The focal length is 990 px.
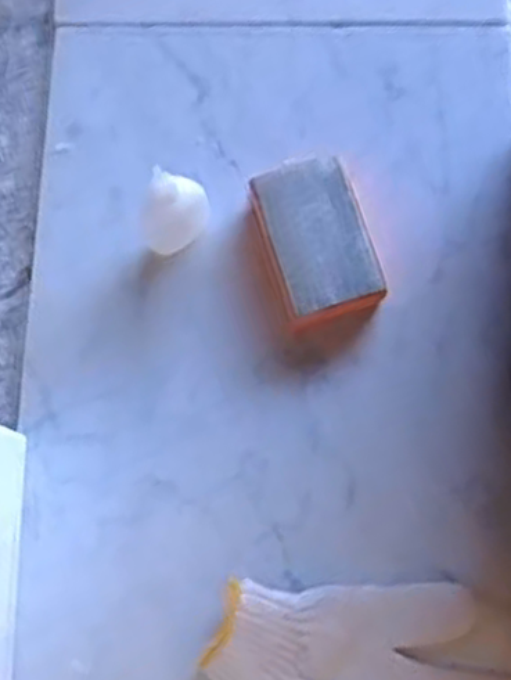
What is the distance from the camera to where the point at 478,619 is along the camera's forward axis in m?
0.56

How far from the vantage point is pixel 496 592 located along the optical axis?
0.56m

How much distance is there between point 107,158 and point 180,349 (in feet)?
0.44

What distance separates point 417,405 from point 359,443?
42mm

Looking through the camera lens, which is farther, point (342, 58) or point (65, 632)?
point (342, 58)

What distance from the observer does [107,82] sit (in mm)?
639

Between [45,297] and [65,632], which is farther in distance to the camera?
[45,297]

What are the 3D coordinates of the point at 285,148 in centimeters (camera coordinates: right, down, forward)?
(2.0, -12.3, 63.0)

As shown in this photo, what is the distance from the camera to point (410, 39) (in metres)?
0.64

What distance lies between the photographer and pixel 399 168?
61.8 centimetres

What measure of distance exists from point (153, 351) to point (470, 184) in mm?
224

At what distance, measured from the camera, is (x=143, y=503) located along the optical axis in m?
0.57

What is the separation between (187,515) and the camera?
570 mm

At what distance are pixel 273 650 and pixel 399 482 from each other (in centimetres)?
11.7

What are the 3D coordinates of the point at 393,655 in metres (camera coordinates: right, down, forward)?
(0.076, 0.173, 0.551)

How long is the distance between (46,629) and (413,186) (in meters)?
0.34

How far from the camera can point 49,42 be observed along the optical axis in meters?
0.67

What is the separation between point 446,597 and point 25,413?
270 millimetres

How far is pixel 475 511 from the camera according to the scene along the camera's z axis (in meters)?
0.57

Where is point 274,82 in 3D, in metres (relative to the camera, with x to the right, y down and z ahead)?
(0.013, -0.169, 0.641)
